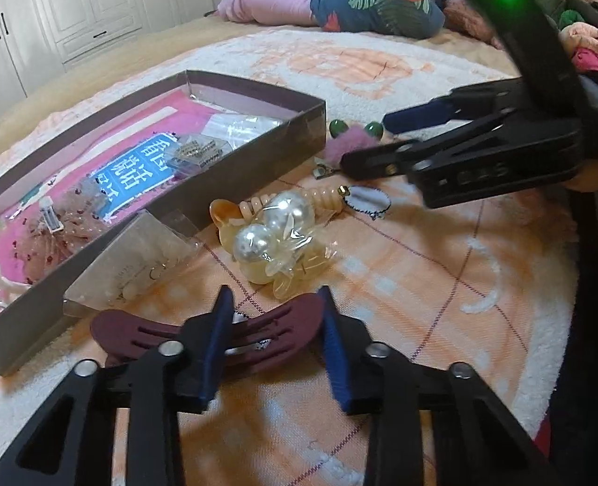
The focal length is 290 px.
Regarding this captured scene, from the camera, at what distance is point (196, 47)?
0.585m

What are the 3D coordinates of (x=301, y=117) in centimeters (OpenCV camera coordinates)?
(0.3, -8.4, 18.2)

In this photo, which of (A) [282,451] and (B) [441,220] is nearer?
(A) [282,451]

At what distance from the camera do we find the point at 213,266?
0.149 metres

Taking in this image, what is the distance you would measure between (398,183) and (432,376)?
0.139 meters

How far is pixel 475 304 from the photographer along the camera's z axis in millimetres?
119

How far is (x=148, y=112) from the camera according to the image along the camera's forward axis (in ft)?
0.945

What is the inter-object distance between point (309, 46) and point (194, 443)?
0.565 m

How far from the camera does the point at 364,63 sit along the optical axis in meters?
0.363

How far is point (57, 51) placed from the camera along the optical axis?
1295 mm

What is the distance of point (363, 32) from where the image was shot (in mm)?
555

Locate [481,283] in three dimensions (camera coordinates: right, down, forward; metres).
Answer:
(0.094, 0.021, 0.126)

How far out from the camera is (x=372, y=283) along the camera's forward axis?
13.4 cm

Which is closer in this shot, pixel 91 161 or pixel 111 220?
pixel 111 220

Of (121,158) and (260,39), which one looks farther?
(260,39)

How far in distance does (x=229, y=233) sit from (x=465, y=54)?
643 mm

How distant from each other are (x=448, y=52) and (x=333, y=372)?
0.658 m

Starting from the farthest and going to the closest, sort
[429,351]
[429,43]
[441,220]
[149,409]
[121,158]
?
1. [429,43]
2. [121,158]
3. [441,220]
4. [429,351]
5. [149,409]

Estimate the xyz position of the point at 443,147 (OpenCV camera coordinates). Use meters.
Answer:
(0.064, -0.041, 0.111)

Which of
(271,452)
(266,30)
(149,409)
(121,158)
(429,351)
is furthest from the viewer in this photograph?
(266,30)

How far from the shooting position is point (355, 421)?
0.305 ft

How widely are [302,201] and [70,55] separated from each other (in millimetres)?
2698

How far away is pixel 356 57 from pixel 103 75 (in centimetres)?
69.2
